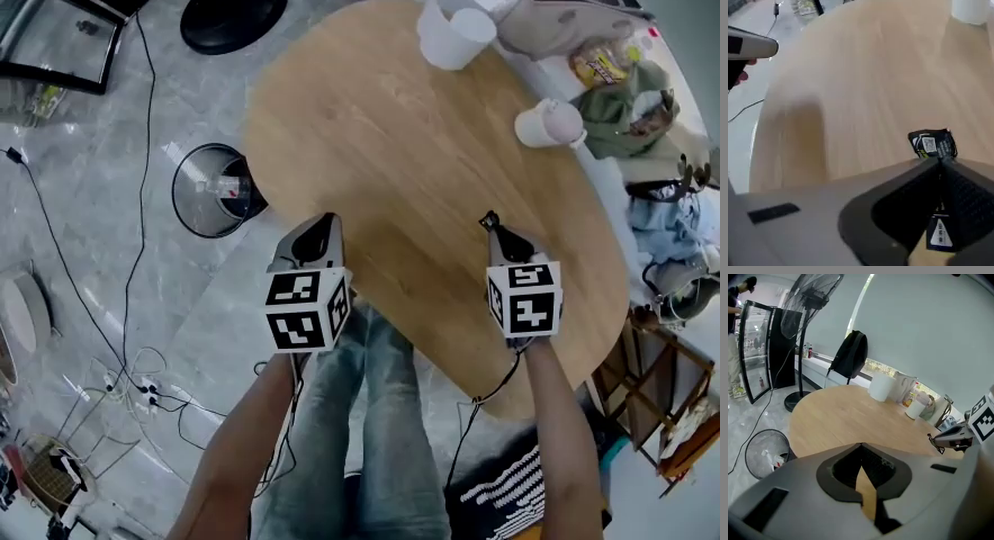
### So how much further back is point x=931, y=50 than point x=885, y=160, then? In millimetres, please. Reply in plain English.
The front-to-back separation from point x=885, y=160 back to point x=931, y=50 is 34 mm.

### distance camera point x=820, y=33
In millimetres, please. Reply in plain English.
The camera sees point x=820, y=33 at a depth of 324 mm.

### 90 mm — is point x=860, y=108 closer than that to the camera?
No

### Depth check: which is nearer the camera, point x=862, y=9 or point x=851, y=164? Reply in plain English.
Of point x=862, y=9 and point x=851, y=164, the camera is closer to point x=851, y=164.

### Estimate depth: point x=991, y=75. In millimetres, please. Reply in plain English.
The distance from the camera to point x=991, y=75 is 152 mm.

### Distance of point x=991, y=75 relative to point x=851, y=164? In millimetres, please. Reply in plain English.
In the real scene, point x=851, y=164 and point x=991, y=75 are separated by 207 mm, point to point.

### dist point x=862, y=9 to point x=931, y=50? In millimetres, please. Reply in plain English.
The distance separating point x=862, y=9 and point x=931, y=50 is roughly 235 mm.

